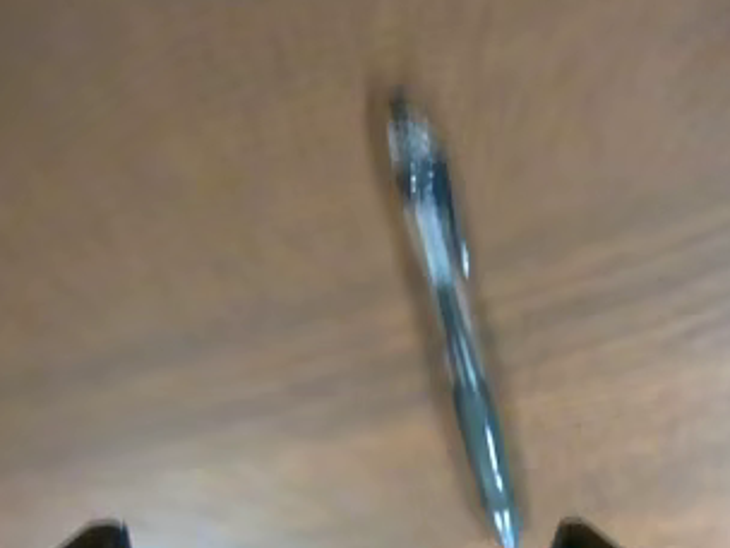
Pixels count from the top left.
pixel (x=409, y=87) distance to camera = 23cm
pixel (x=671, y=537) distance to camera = 24cm
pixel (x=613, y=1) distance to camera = 22cm
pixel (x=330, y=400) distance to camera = 24cm
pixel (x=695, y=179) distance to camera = 22cm
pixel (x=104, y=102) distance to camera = 24cm
